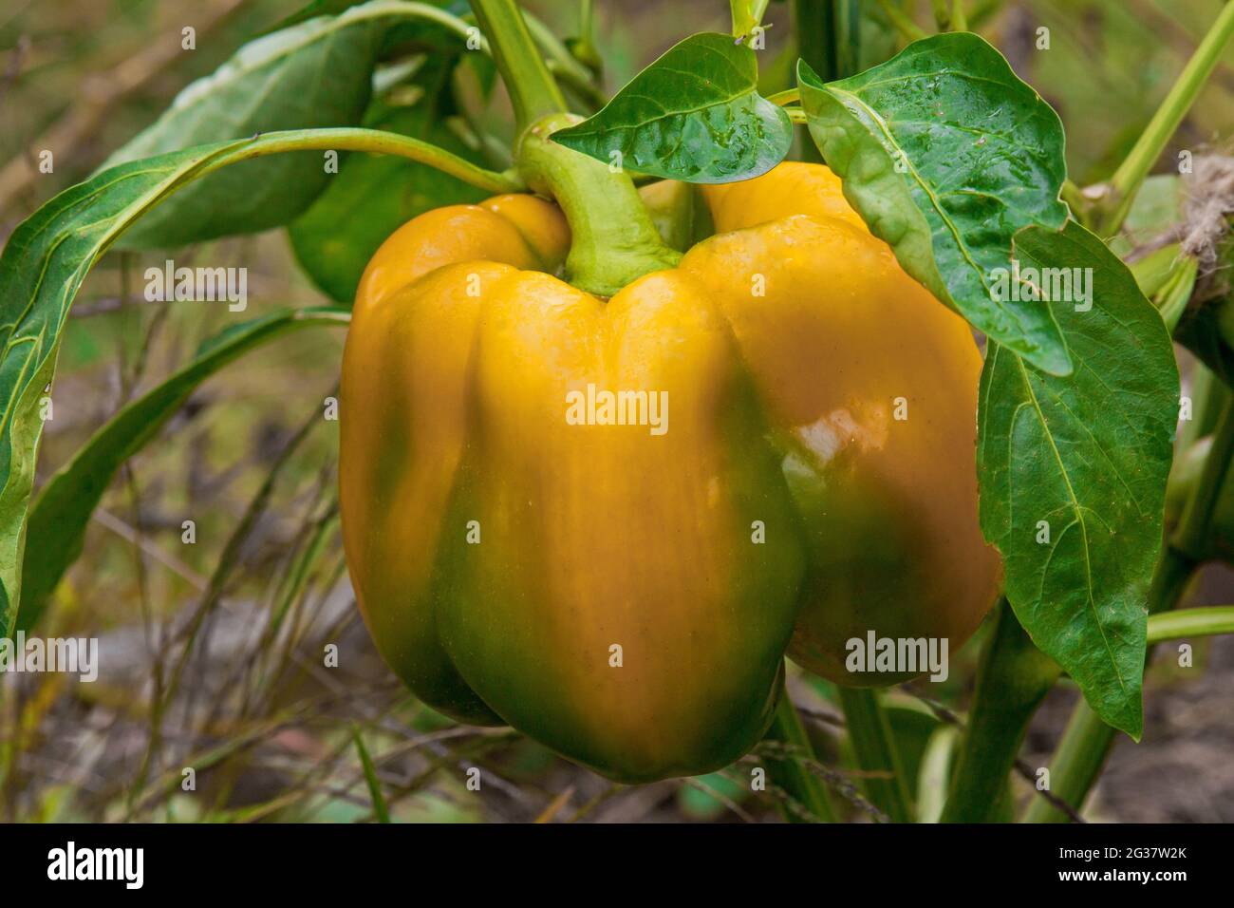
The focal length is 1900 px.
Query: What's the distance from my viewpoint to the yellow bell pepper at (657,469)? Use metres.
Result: About 0.261 m from the camera.
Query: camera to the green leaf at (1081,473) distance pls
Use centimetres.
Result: About 25.1 cm from the camera.
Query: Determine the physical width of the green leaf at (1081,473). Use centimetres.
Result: Close to 2.5 cm.
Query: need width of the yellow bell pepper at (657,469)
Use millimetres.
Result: Close to 90 mm.
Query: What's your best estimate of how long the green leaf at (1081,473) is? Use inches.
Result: That's around 2.6 in.
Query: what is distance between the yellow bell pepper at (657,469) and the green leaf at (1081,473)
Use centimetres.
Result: Just about 5.7 cm.
